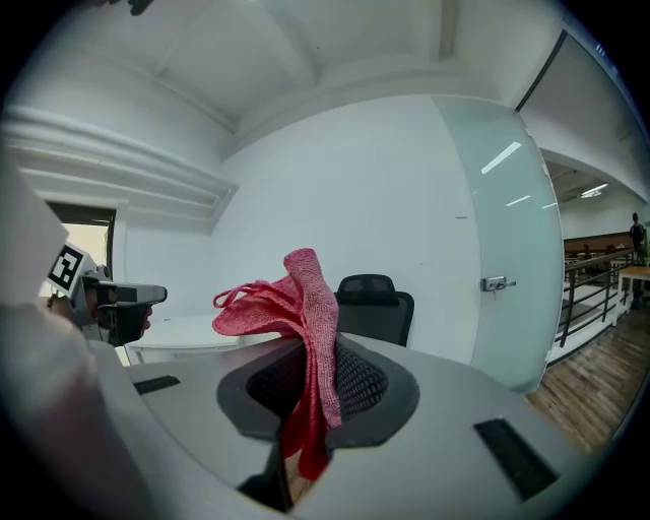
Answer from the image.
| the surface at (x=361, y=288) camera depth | 0.87 m |
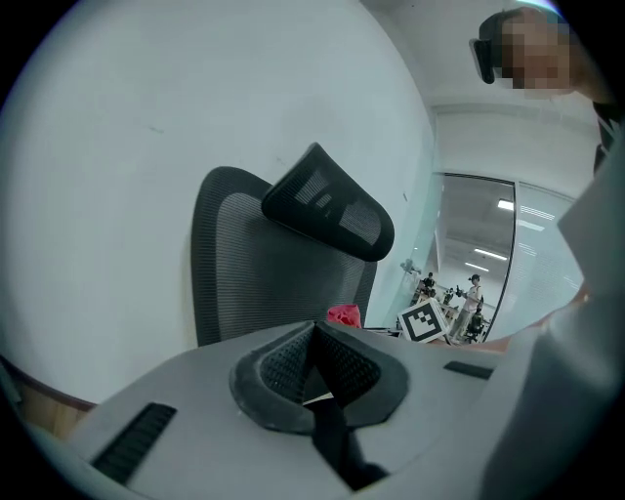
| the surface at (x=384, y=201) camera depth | 0.66 m |
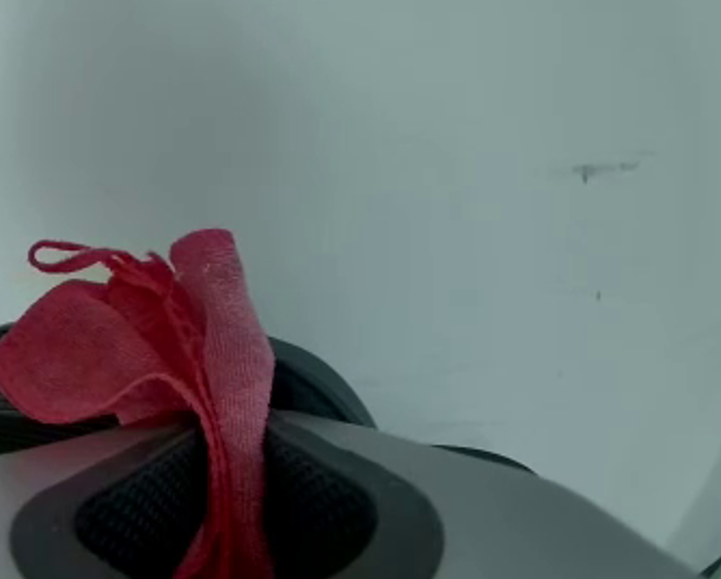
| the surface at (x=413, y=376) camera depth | 0.26 m |
